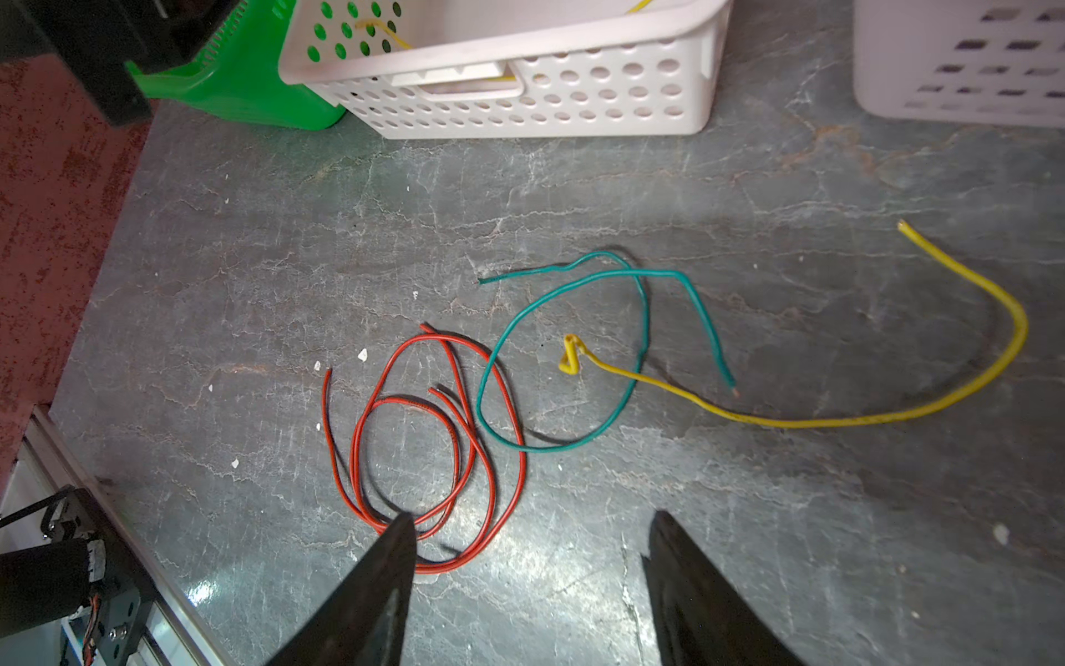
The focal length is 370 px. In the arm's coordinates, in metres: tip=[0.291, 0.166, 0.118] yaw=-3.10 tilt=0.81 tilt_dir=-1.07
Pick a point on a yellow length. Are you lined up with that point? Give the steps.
Yellow length: at (571, 366)
Where the gripper would land if it went straight down: (617, 483)
Offset right in the image ≈ -0.022 m
Offset up in the image ≈ 0.056 m
Image right, in the arm's axes = (cos(yaw), sin(yaw)) = (cos(-3.10), sin(-3.10)) = (-0.999, -0.042)
Image up, in the arm's axes = (-sin(yaw), cos(yaw)) = (0.042, -0.999)
Move = offset right × image right + offset up × image up = -0.022 × (-0.999, -0.042) + 0.056 × (0.042, -0.999) = (0.024, -0.055) m
New position = tip + move = (0.291, 0.166) + (0.024, -0.055) = (0.315, 0.111) m
Distance to move = √(0.024² + (-0.055)²) = 0.060 m
Lined up (within 0.02 m)? 0.060 ≥ 0.02, so no
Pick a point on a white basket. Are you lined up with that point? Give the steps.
White basket: at (549, 67)
Where the gripper would land if it went straight down: (617, 483)
Offset right in the image ≈ -0.007 m
Offset up in the image ≈ 0.174 m
Image right, in the arm's axes = (cos(yaw), sin(yaw)) = (cos(-3.10), sin(-3.10)) = (-0.999, -0.042)
Image up, in the arm's axes = (-sin(yaw), cos(yaw)) = (0.042, -0.999)
Move = offset right × image right + offset up × image up = -0.007 × (-0.999, -0.042) + 0.174 × (0.042, -0.999) = (0.014, -0.174) m
New position = tip + move = (0.291, 0.166) + (0.014, -0.174) = (0.305, -0.008) m
Distance to move = √(0.014² + (-0.174)²) = 0.175 m
Lined up (within 0.02 m)? 0.175 ≥ 0.02, so no
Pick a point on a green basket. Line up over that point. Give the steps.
Green basket: at (231, 84)
Where the gripper would land if it went straight down: (617, 483)
Offset right in the image ≈ -0.221 m
Offset up in the image ≈ 0.229 m
Image right, in the arm's axes = (cos(yaw), sin(yaw)) = (cos(-3.10), sin(-3.10)) = (-0.999, -0.042)
Image up, in the arm's axes = (-sin(yaw), cos(yaw)) = (0.042, -0.999)
Move = offset right × image right + offset up × image up = -0.221 × (-0.999, -0.042) + 0.229 × (0.042, -0.999) = (0.230, -0.219) m
New position = tip + move = (0.291, 0.166) + (0.230, -0.219) = (0.521, -0.053) m
Distance to move = √(0.230² + (-0.219)²) = 0.318 m
Lined up before the move (within 0.02 m)? 0.318 ≥ 0.02, so no
